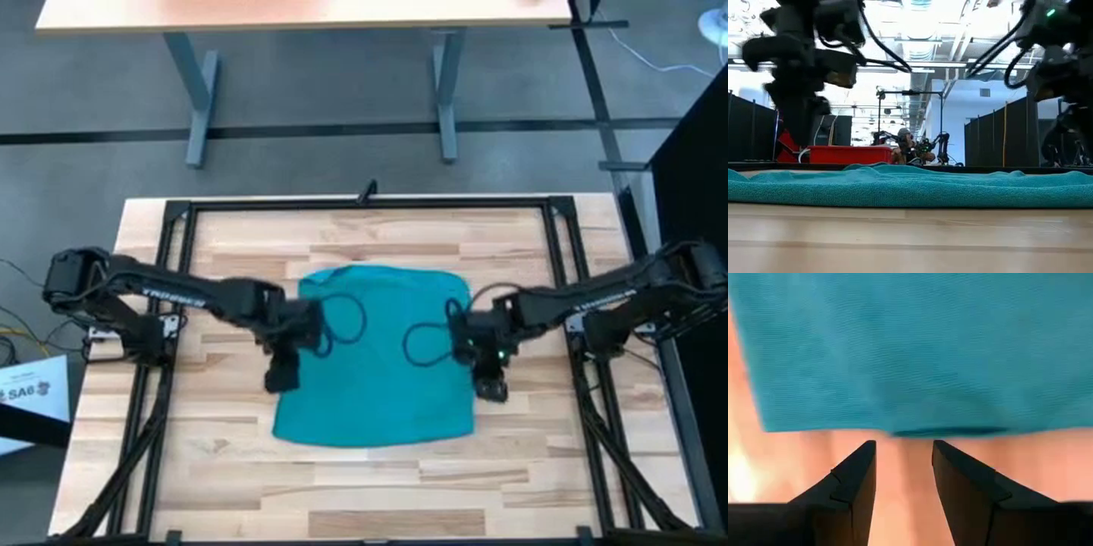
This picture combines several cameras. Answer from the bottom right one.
Would the hand remain short of the towel located at <930, 348> following a 0.6 inches forward move along its axis? (yes/no)

yes

Verify: TCP axis passes within 0.7 inches of the towel located at <930, 348>. (yes/no)

no

